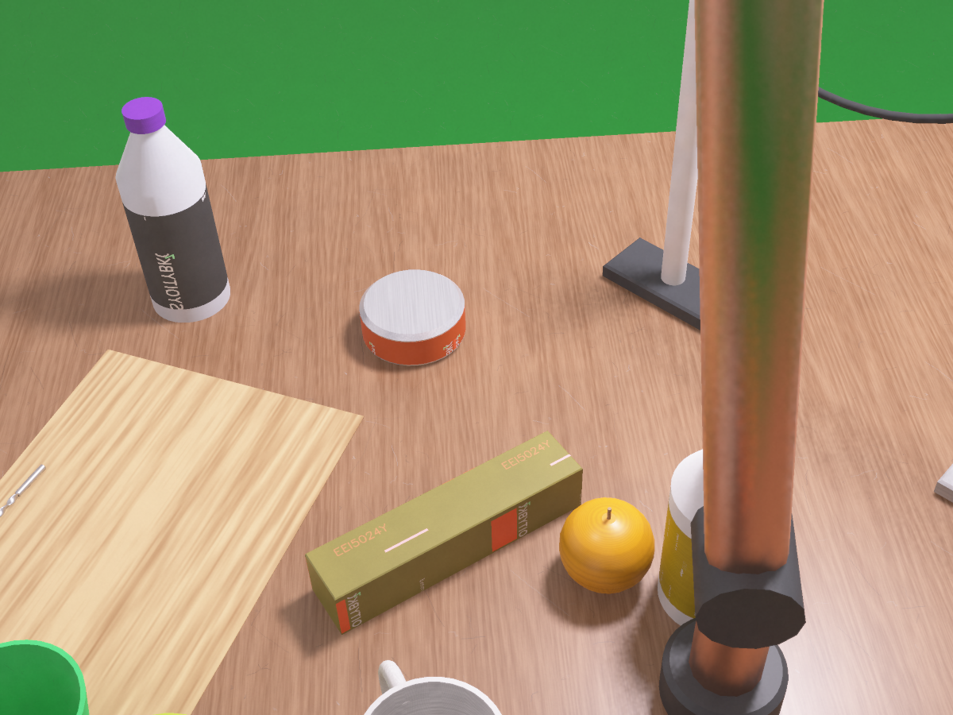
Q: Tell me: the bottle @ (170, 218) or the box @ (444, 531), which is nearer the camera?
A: The box.
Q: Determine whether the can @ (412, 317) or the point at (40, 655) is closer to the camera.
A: The point at (40, 655).
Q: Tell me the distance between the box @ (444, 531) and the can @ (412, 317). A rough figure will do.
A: 22 centimeters.
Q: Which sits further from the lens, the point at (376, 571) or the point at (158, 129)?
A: The point at (158, 129).
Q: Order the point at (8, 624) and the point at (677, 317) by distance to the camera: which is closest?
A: The point at (8, 624).
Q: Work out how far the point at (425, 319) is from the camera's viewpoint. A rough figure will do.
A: 95 centimeters.
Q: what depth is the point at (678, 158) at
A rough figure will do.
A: 92 centimeters.
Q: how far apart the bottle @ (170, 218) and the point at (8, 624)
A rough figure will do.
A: 32 centimeters.
